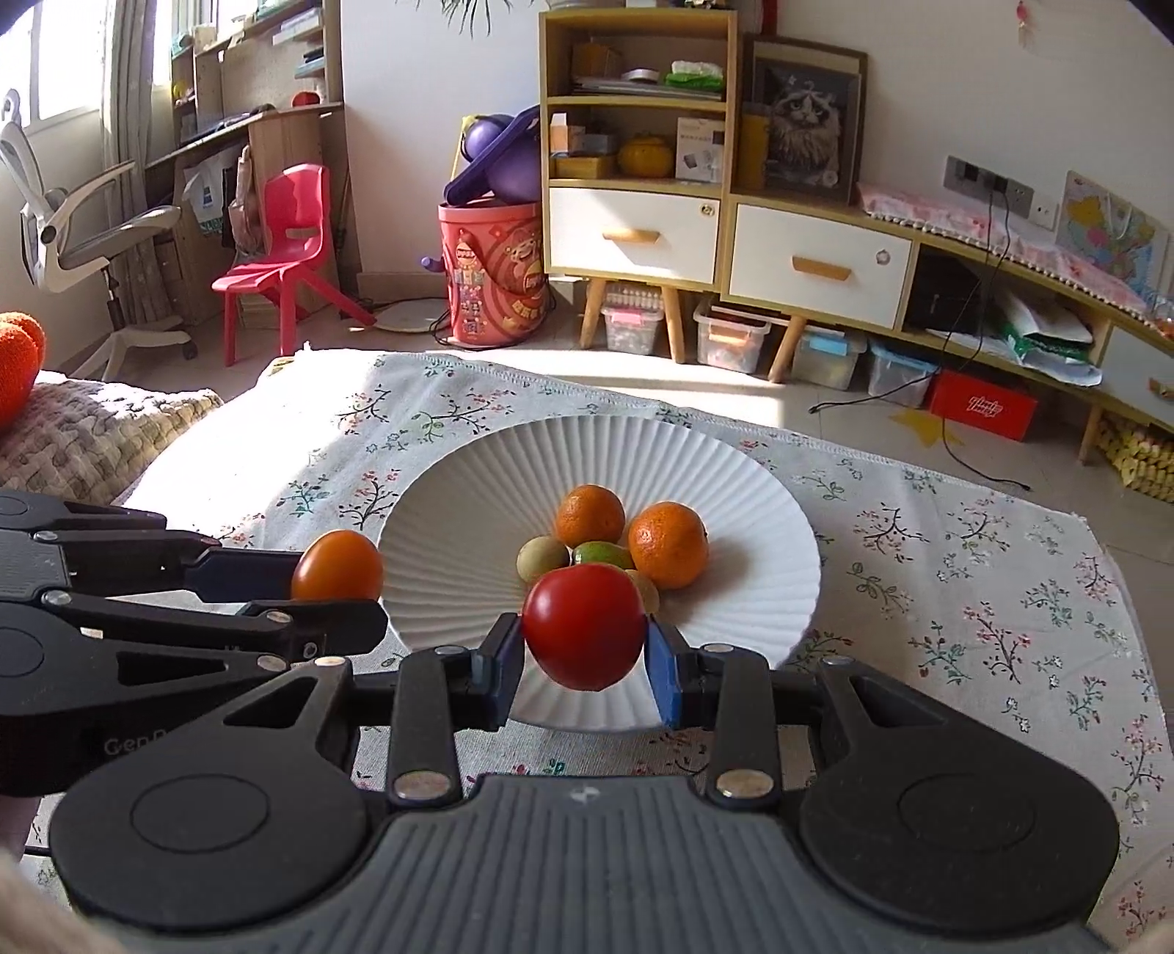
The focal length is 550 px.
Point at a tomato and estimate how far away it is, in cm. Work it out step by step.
Position in the image: (585, 624)
Opposite edges: (558, 568), (615, 683)
Size in pixels = √((615 - 558)² + (683 - 568)²) = 128 px
True size ≈ 3.3 cm
Depth = focal length · true size / size in pixels = 550 · 3.3 / 128 = 14.2 cm
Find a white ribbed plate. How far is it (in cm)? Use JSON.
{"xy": [454, 534], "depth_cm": 28.2}
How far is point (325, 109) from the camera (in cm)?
125.1
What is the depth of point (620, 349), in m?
1.272
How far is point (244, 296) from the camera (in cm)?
140.1
